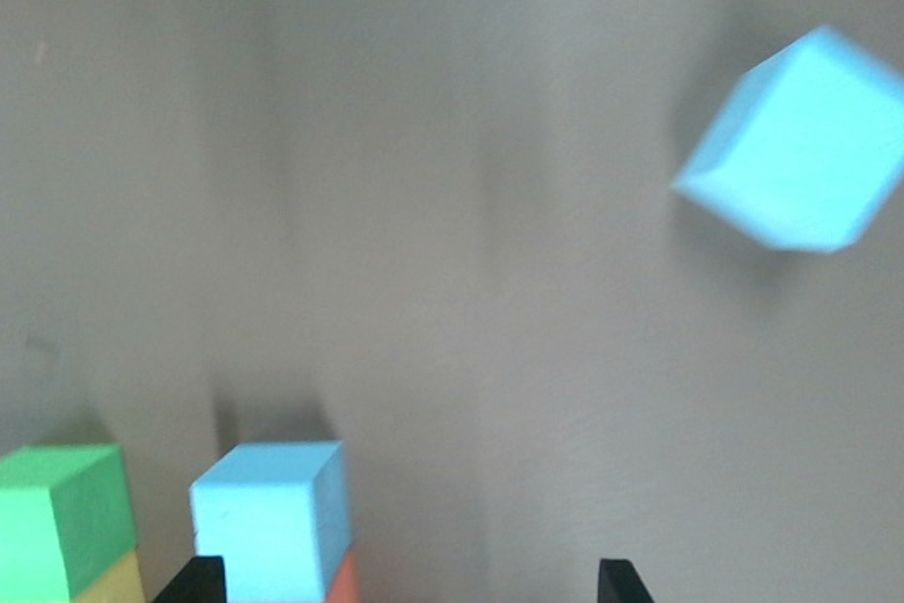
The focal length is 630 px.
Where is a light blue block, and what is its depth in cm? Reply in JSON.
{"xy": [271, 504], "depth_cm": 28.6}
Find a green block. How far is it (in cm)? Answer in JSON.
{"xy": [35, 523], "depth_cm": 30.3}
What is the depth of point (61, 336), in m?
0.345
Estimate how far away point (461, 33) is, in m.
0.298
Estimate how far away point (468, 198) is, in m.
0.312
